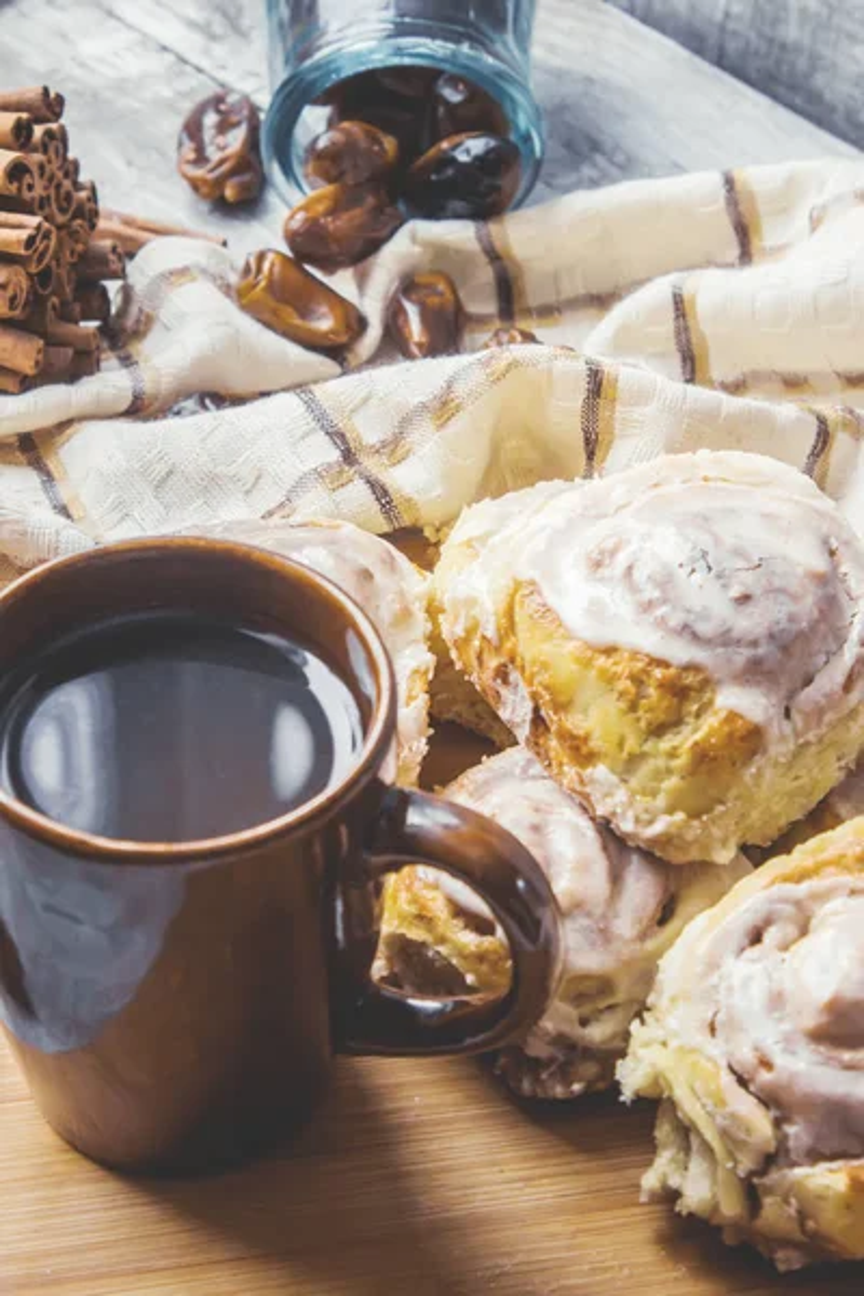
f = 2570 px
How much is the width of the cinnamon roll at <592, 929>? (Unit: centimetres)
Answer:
6.4 centimeters
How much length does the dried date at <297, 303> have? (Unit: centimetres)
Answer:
4.1 centimeters
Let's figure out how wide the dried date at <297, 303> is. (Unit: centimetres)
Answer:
2.0 centimeters
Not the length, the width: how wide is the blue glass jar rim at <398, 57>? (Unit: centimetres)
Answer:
8.7 centimeters
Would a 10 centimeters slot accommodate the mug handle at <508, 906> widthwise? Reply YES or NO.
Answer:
YES
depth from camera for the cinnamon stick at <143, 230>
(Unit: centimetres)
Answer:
83.6 centimeters
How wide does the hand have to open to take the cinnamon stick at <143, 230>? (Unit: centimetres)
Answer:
1.1 centimeters
